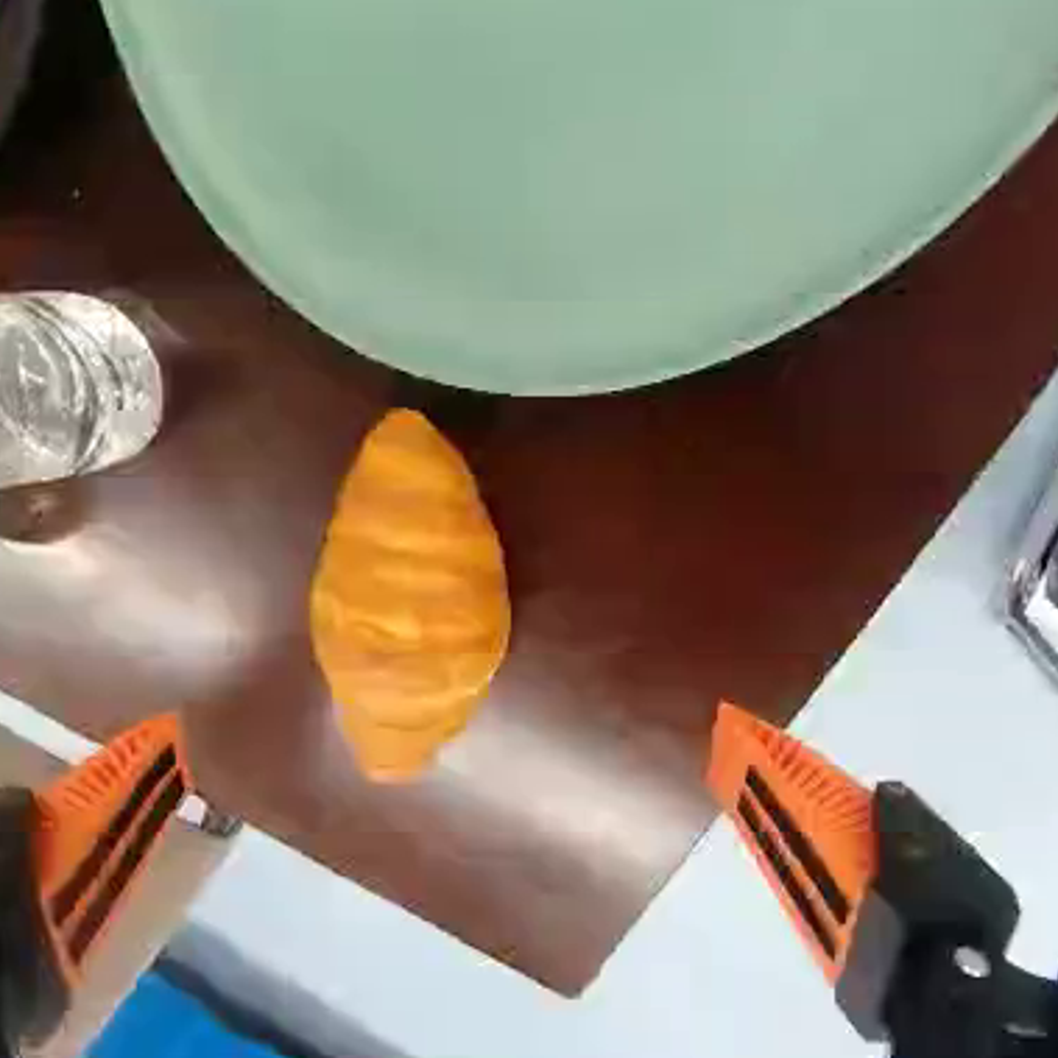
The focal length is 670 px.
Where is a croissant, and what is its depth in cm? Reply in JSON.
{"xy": [411, 584], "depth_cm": 20.6}
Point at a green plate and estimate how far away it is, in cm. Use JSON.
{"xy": [537, 143], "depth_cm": 17.3}
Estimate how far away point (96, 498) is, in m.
0.286
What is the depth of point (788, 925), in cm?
113.0
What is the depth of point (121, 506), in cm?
28.4
